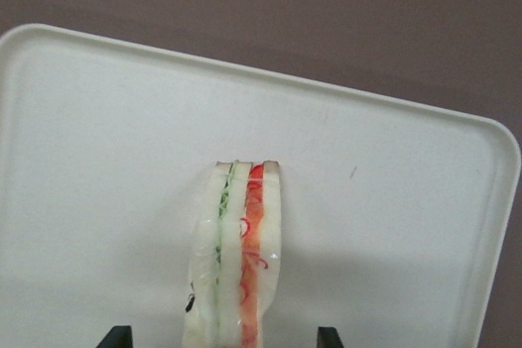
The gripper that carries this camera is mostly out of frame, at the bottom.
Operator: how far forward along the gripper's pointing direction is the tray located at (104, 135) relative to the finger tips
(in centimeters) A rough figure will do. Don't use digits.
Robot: twelve centimetres
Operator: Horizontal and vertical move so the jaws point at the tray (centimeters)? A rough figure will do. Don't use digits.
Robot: left by nine centimetres / up by nine centimetres
